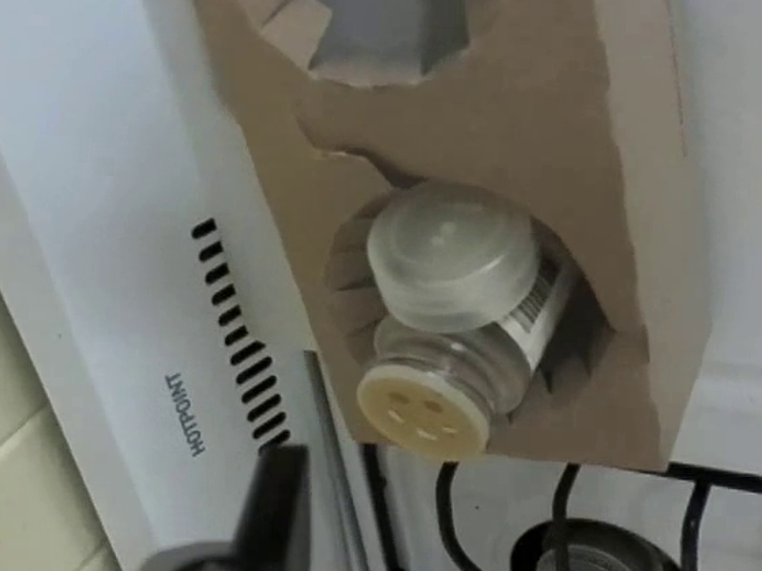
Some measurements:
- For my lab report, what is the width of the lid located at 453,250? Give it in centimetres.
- 4.4 centimetres
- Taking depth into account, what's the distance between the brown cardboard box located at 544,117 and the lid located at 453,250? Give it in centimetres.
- 4.2 centimetres
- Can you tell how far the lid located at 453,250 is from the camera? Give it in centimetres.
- 26.1 centimetres
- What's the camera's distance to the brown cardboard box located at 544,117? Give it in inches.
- 9.3 inches
